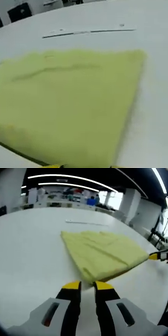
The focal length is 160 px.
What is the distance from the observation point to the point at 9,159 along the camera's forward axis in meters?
0.145

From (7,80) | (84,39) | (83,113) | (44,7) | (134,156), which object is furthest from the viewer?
(44,7)

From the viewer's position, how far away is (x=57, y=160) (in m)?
0.130

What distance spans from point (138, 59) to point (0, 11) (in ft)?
10.206

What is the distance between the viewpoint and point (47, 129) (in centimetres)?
16.3

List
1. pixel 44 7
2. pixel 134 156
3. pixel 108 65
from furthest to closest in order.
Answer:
1. pixel 44 7
2. pixel 108 65
3. pixel 134 156

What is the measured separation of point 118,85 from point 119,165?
105mm

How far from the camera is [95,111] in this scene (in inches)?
6.79

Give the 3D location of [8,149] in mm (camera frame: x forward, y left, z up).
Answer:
(161, 91, -77)

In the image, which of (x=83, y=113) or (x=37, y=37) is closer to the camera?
(x=83, y=113)

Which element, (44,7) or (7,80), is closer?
(7,80)

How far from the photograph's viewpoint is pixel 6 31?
0.936 meters

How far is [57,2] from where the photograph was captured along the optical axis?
8.457 feet

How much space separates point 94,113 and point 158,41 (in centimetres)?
21.8

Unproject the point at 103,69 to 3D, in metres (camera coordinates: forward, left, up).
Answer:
(0.236, -0.030, 0.022)

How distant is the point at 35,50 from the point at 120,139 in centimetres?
33.9

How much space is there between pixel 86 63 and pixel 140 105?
0.415 ft

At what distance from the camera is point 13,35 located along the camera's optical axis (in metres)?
0.710

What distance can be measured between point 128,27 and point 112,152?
0.338m

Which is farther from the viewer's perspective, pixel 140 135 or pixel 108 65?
pixel 108 65

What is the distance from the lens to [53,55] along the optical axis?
0.325 m

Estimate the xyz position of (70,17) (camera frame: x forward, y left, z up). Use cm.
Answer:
(64.9, 5.6, 29.6)

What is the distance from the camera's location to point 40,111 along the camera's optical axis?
193 mm
